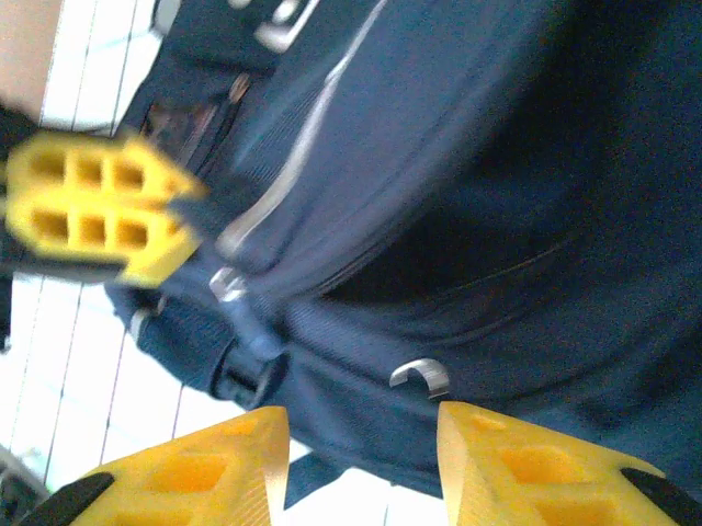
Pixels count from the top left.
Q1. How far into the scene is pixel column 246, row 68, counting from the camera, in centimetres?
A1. About 26.9 centimetres

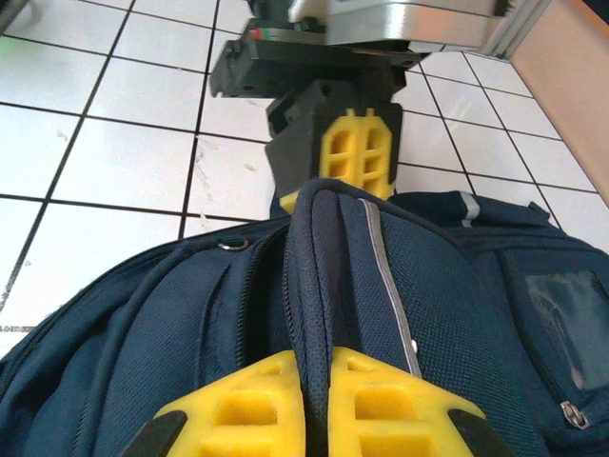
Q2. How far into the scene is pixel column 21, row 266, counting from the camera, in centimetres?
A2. About 24.8 centimetres

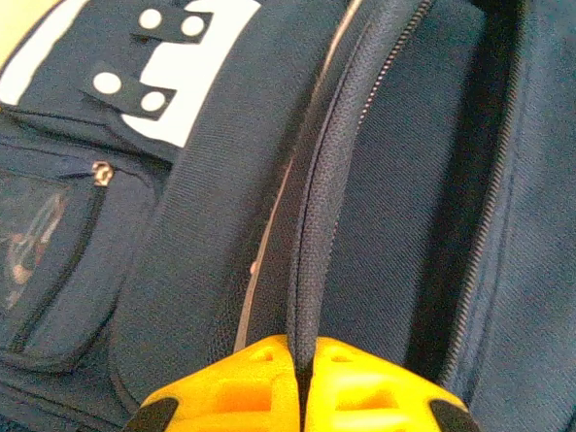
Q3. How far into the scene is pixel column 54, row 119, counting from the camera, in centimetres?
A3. About 24.9 centimetres

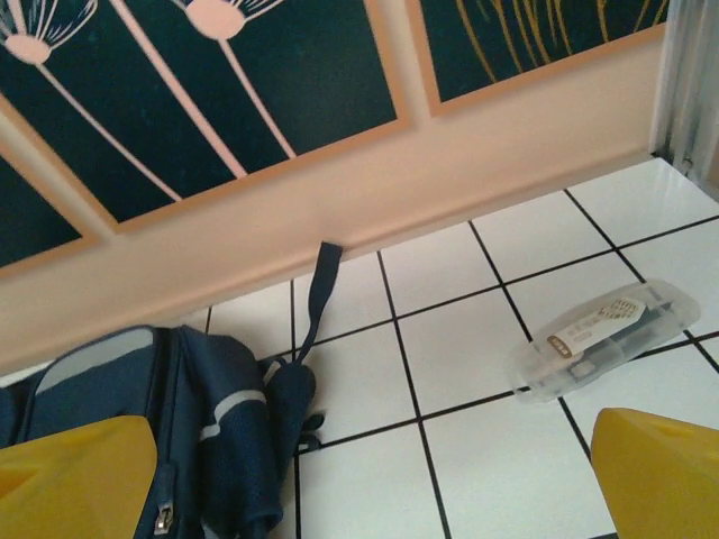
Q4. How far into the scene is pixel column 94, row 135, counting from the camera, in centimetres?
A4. About 39.8 centimetres

